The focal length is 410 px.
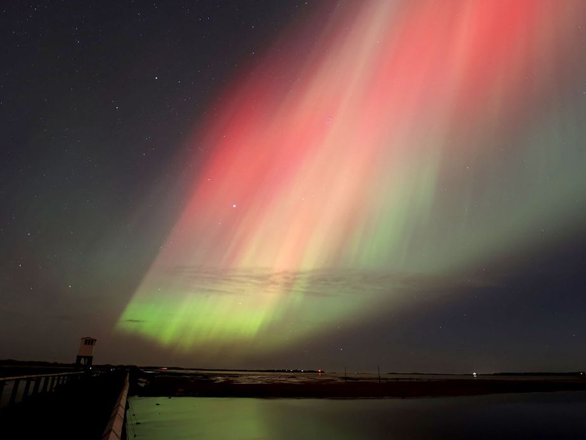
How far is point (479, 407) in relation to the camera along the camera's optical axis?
43309mm

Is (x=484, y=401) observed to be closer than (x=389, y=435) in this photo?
No

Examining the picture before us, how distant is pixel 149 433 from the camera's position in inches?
779

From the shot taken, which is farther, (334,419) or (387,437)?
(334,419)

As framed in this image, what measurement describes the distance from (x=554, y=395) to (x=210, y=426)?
6531 centimetres

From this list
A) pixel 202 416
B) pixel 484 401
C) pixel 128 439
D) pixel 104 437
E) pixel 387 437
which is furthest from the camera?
pixel 484 401

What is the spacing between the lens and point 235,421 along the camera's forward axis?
87.0ft

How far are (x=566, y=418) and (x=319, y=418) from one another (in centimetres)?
2052

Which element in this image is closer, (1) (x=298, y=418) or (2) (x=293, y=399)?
(1) (x=298, y=418)

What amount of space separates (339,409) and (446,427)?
11705 mm

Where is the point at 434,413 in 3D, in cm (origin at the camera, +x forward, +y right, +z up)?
(3588, 1186, -1651)

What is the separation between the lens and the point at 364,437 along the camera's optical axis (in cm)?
2225

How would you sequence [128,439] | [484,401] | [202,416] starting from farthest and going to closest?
[484,401] > [202,416] > [128,439]

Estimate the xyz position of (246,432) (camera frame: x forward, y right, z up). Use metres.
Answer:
(22.10, -2.59, -11.59)

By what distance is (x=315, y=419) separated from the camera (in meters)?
28.9

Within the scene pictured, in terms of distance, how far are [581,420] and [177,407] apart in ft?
105

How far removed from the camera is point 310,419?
28.9 m

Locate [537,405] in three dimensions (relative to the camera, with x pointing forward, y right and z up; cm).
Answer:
(4772, 2673, -2061)

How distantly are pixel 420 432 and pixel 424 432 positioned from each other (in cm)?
22

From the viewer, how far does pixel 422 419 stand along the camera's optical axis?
31322mm

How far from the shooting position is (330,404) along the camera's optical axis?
41.2 m

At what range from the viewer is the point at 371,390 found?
219 feet

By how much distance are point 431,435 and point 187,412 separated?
677 inches
